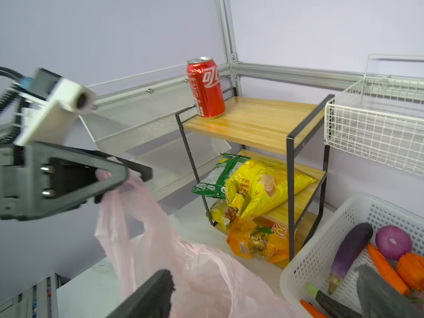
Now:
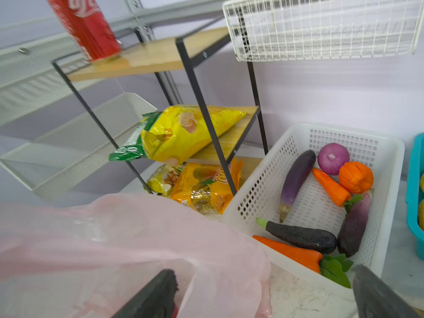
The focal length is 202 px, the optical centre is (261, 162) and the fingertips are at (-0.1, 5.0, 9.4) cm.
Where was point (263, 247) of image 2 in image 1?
out of view
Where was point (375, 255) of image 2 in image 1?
out of view
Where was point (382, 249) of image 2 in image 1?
out of view
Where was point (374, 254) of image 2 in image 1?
out of view
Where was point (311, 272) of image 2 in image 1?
out of view
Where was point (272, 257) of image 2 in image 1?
out of view
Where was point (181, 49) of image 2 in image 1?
[290, 144]
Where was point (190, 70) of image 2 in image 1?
[291, 158]
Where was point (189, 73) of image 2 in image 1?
[289, 160]
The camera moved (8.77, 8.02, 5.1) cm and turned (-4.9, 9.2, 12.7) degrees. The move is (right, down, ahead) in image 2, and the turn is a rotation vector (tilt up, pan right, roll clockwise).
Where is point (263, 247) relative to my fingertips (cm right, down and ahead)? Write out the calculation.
In image 1: out of view, so can't triangulate
Depth by eye ≈ 32.2 cm
Right of the camera ≈ 0.4 cm
Down from the camera ≈ 12.8 cm
Offset = (right, down, depth) - fingertips = (0.4, 12.8, 32.2) - (-0.1, 5.0, 9.4) = (0.5, 7.8, 22.8) cm
Between the fingers? no
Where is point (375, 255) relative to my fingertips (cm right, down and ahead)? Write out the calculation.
In image 1: out of view, so can't triangulate
Depth by eye ≈ 28.3 cm
Right of the camera ≈ 16.1 cm
Down from the camera ≈ 12.3 cm
Offset = (right, down, depth) - fingertips = (16.1, 12.3, 28.3) - (-0.1, 5.0, 9.4) = (16.2, 7.3, 18.9) cm
Between the fingers? no
